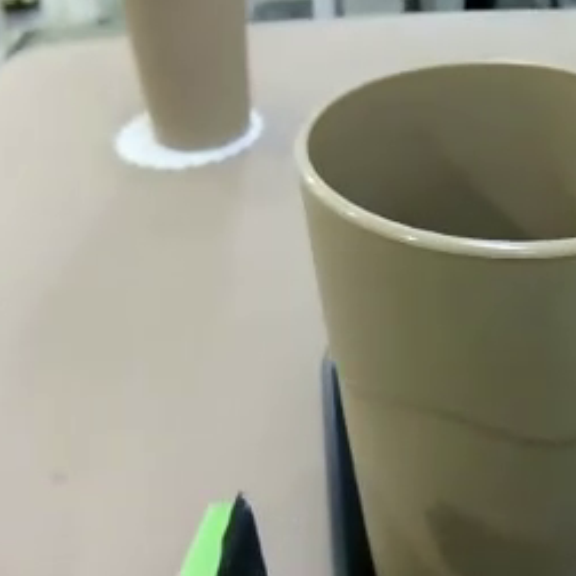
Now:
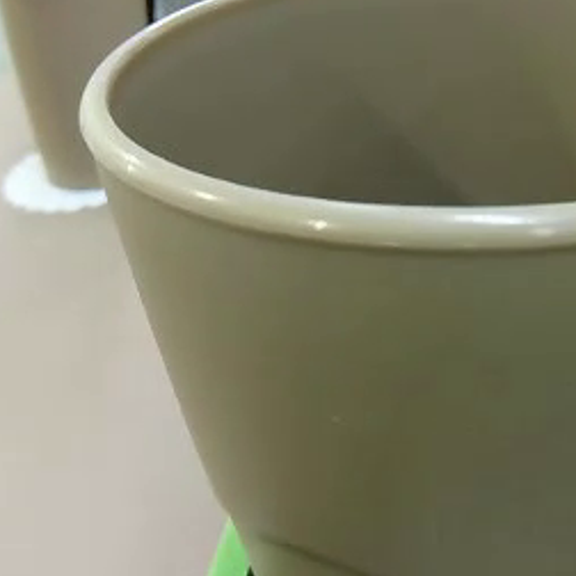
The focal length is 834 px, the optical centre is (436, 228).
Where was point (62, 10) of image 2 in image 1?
[178, 4]
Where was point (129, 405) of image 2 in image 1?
[235, 327]
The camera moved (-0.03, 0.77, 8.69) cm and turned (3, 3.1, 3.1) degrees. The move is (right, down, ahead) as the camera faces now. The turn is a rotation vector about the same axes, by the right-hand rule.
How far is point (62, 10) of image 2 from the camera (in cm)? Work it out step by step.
Same point in image 1: (178, 4)
Lens distortion: too large to triangulate
Depth ~ 35.3 cm
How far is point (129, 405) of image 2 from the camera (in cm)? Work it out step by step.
Same point in image 1: (235, 327)
Lens distortion: too large to triangulate
Depth ~ 27.1 cm
